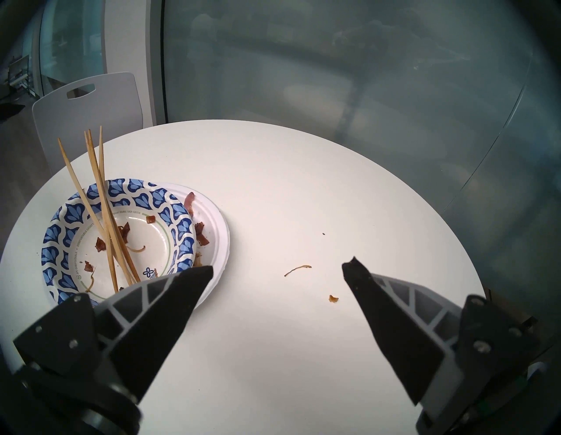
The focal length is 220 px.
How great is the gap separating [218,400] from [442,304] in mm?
229

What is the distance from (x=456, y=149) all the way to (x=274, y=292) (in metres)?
0.701

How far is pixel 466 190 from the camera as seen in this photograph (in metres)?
0.622

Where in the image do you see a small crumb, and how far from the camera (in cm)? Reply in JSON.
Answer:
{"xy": [333, 299], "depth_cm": 29.1}

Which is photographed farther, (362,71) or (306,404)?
(362,71)

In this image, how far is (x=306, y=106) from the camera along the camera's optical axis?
2.572 feet

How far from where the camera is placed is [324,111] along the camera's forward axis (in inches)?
30.00

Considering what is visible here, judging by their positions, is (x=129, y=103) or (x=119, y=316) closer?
(x=119, y=316)

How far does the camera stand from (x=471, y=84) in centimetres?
46.3

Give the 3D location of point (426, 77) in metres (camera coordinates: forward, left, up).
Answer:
(0.530, -0.430, 0.390)

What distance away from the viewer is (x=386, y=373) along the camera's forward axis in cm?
22.7

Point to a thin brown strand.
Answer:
(307,266)

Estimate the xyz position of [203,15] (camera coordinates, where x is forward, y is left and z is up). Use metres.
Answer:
(0.709, 0.296, 0.784)

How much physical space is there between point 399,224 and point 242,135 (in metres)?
0.461

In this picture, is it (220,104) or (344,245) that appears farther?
(220,104)

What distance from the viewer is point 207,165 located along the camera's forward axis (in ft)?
1.510

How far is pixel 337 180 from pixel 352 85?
0.384 metres

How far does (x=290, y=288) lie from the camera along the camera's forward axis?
11.49 inches

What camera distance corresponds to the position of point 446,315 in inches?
2.37
